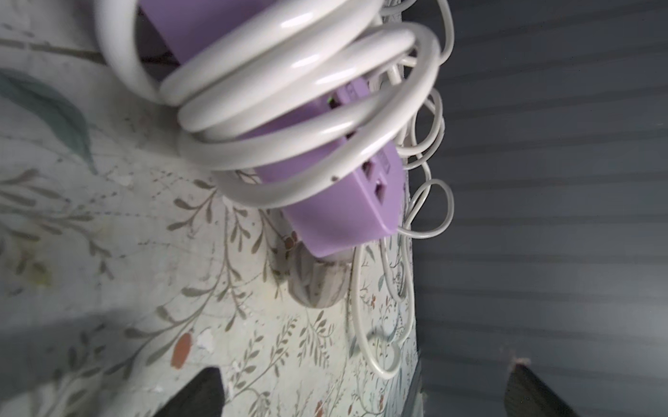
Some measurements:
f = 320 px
measured depth of the spot at pixel 58,376: 8 cm
measured depth of the spot at pixel 386,392: 36 cm
measured depth of the spot at pixel 588,98: 45 cm
measured depth of the spot at pixel 367,416: 30 cm
measured depth of the spot at pixel 556,364: 49 cm
